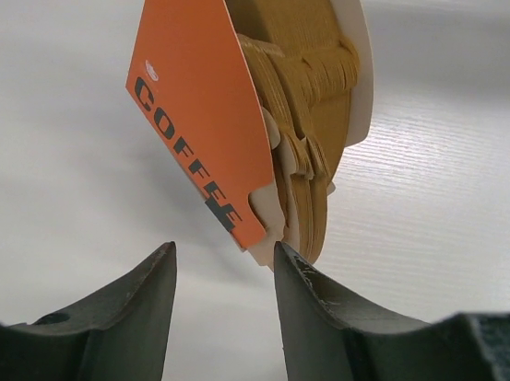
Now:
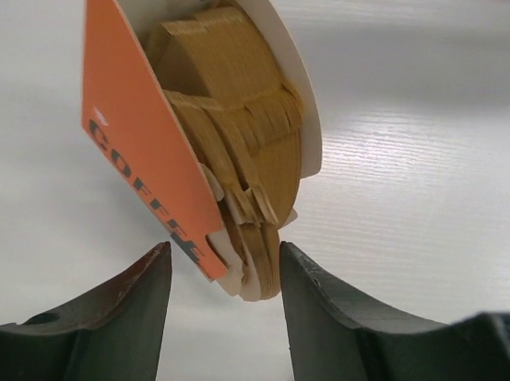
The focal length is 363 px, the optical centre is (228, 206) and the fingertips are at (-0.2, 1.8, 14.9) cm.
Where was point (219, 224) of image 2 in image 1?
[270, 176]
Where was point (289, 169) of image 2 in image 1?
[336, 132]
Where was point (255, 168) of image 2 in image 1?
[311, 119]
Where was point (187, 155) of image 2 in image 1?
[248, 97]
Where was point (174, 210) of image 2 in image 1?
[216, 169]
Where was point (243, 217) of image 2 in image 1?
[298, 165]
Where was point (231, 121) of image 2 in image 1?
[291, 68]
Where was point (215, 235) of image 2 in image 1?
[260, 192]
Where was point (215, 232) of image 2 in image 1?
[261, 188]
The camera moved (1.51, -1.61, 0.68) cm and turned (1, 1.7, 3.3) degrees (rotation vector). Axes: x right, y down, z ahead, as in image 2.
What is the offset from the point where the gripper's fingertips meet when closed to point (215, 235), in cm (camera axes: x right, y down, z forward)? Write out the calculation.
Match in image 1: (260, 192)
Lens distortion: small
Without the rotation = (260, 192) rotated by (-1, -1.7, -3.3) degrees = (248, 197)
Shift in y = 197 - 235 = -38 px
Pixels from centre = 197 - 206 = -9 px
Depth = (focal length * move down - pixels from centre * move ahead) / shift = (363 * (-1.61) - (-9) * 0.68) / (-38) = (-584.43 - (-6.12)) / (-38) = -578.31 / (-38) = 15.2 cm
Right of the camera = (x - centre x) * depth / focal length = (215 - 228) * 15.2 / 363 = -0.5 cm
Down from the camera = (y - centre y) * depth / focal length = (235 - 206) * 15.2 / 363 = 1.2 cm
Offset = (right, down, depth) - fingertips = (-0.5, 1.2, 15.2) - (-0.2, 1.8, 14.9) = (-0.3, -0.6, 0.3) cm
Is that point where the fingertips would close? maybe
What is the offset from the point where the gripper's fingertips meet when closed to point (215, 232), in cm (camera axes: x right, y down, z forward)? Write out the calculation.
Match in image 1: (261, 188)
Lens distortion: small
Without the rotation = (261, 188) rotated by (-1, -1.7, -3.3) degrees = (249, 193)
Shift in y = 193 - 232 = -39 px
Pixels from centre = 193 - 206 = -13 px
Depth = (focal length * move down - pixels from centre * move ahead) / shift = (363 * (-1.61) - (-13) * 0.68) / (-39) = (-584.43 - (-8.84)) / (-39) = -575.59 / (-39) = 14.8 cm
Right of the camera = (x - centre x) * depth / focal length = (215 - 228) * 14.8 / 363 = -0.5 cm
Down from the camera = (y - centre y) * depth / focal length = (232 - 206) * 14.8 / 363 = 1.1 cm
Offset = (right, down, depth) - fingertips = (-0.5, 1.1, 14.8) - (-0.2, 1.8, 14.9) = (-0.3, -0.7, -0.1) cm
Is that point where the fingertips would close? yes
